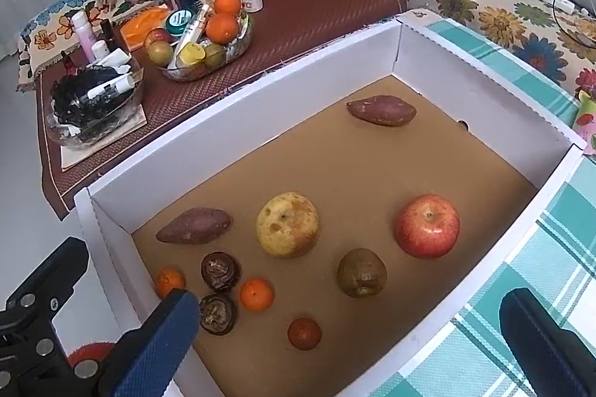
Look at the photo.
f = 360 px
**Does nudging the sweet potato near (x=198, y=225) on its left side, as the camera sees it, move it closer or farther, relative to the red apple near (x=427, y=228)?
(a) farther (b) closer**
b

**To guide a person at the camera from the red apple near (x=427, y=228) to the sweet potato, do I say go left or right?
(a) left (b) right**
a

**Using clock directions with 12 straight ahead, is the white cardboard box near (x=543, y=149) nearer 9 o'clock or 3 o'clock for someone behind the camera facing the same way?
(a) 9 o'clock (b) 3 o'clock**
b

